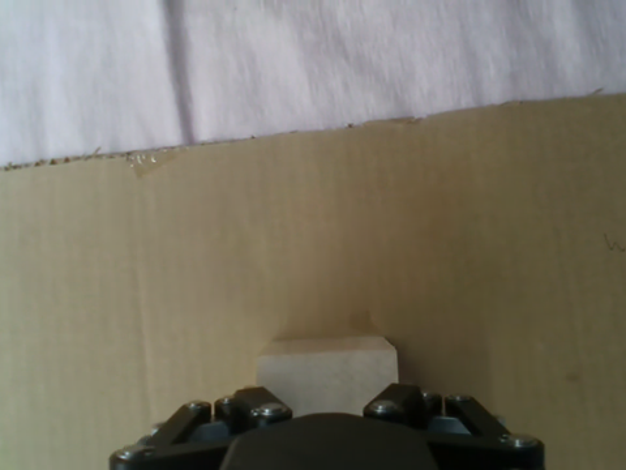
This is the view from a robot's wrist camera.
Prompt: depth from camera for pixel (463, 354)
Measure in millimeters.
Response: 302 millimeters

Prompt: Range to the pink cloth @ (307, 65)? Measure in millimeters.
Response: 323 millimeters

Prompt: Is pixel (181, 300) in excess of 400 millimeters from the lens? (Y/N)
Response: N

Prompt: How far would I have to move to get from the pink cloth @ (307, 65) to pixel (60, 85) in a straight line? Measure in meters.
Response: 0.134 meters

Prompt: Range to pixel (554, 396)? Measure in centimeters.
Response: 29.9 centimeters

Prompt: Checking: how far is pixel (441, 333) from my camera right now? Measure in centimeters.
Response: 30.3 centimeters

